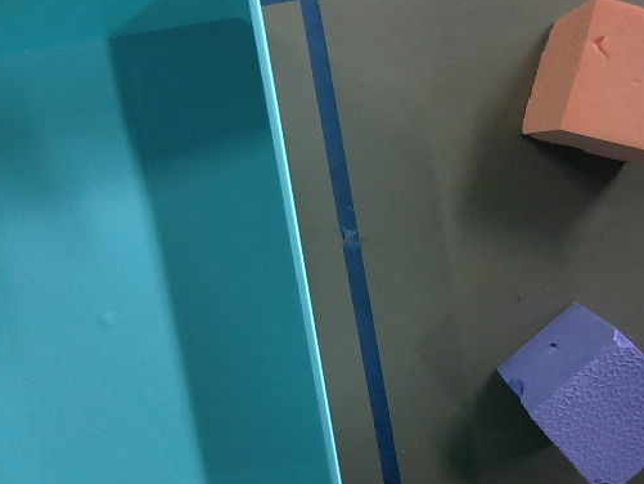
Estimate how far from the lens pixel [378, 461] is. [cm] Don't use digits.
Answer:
thirty-six centimetres
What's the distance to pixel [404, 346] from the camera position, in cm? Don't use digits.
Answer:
thirty-five centimetres
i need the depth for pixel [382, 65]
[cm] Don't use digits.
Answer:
thirty-two centimetres
